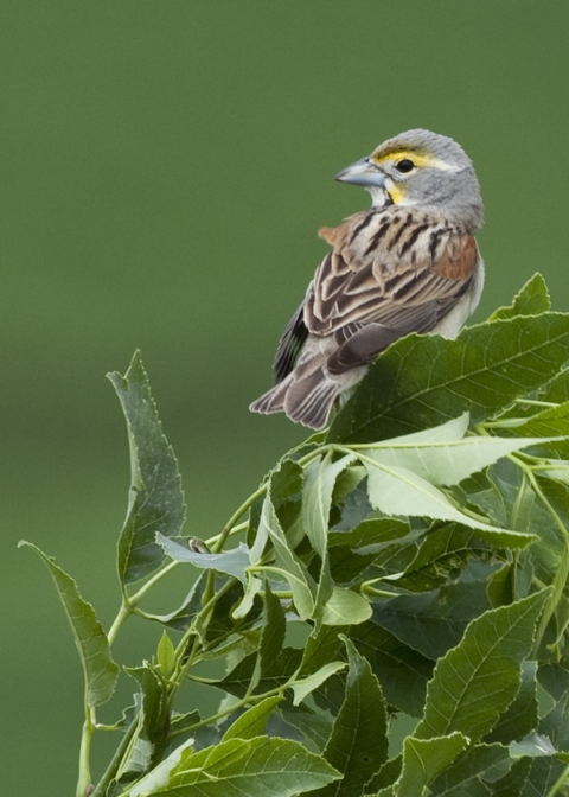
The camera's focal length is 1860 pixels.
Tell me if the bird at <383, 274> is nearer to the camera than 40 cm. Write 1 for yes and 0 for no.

0

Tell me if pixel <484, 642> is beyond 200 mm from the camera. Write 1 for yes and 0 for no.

1

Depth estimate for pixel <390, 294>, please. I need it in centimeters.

It's about 66.6 cm away.

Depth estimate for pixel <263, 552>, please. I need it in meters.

Close to 0.420 m.

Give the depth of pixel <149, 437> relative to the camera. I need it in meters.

Estimated at 0.447 m.

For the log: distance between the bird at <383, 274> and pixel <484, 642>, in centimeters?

Looks like 28.8 cm.

